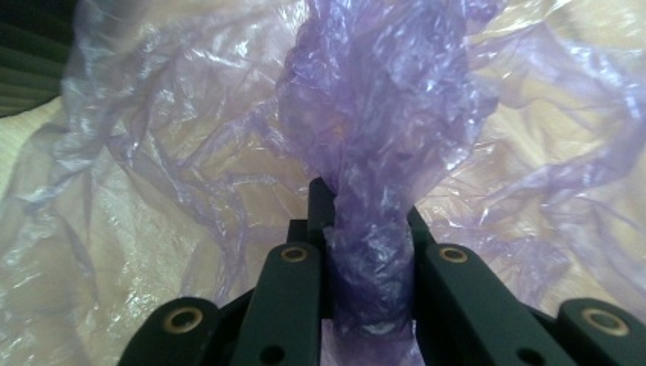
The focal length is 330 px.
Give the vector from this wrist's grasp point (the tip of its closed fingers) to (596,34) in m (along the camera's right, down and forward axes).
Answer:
(0.108, -0.070, 0.028)

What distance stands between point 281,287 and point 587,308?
55 mm

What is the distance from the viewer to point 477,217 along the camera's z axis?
144 millimetres

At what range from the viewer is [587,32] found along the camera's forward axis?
0.140m

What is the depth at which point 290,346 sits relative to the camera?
50 millimetres

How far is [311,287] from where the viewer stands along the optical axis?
0.206 feet

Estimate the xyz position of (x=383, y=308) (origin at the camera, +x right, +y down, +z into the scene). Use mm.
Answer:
(13, 27, 72)

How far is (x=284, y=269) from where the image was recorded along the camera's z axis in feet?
0.225

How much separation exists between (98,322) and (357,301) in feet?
0.439

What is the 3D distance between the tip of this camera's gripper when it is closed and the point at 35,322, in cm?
14.9

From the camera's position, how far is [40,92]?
143 mm

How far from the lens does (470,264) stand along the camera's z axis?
6.8 centimetres

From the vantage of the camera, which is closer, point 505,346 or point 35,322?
point 505,346

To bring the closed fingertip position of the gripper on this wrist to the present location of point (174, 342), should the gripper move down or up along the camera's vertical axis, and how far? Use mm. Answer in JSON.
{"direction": "down", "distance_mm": 19}

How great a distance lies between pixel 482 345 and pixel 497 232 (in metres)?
0.108

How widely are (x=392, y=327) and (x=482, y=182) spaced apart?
9.7 centimetres

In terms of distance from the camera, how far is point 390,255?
7.2 cm

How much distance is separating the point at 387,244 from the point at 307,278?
0.019 metres

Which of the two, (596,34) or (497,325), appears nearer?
(497,325)

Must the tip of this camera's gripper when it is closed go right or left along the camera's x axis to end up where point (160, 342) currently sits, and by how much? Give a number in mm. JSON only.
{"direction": "left", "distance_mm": 34}

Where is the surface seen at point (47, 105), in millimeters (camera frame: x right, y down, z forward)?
(-132, -37, 158)

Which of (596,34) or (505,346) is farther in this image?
(596,34)

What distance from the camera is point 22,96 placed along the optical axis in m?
0.139

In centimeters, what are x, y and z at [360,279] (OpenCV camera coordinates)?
(0.8, 2.1, 7.2)
